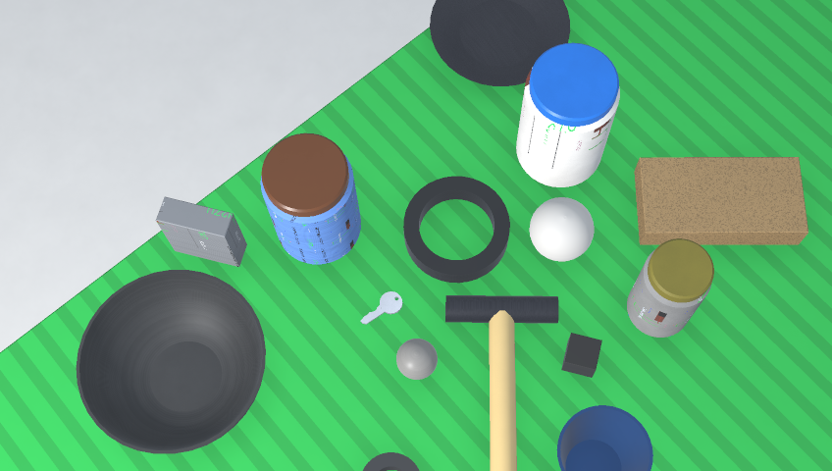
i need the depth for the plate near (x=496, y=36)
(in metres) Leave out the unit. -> 1.225
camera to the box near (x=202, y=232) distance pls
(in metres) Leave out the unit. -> 1.062
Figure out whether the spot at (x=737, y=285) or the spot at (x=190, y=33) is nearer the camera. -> spot at (x=737, y=285)
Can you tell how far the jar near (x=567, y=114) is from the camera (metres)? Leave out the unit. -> 1.026
